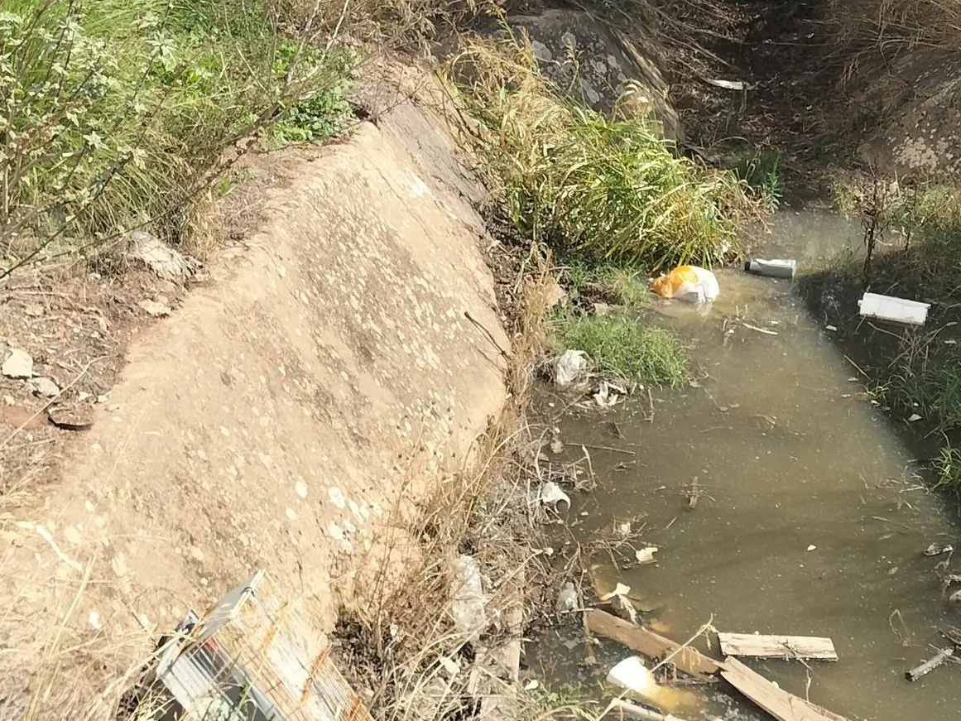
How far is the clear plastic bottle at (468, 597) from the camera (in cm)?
396.7
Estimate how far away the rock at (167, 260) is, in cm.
410.9
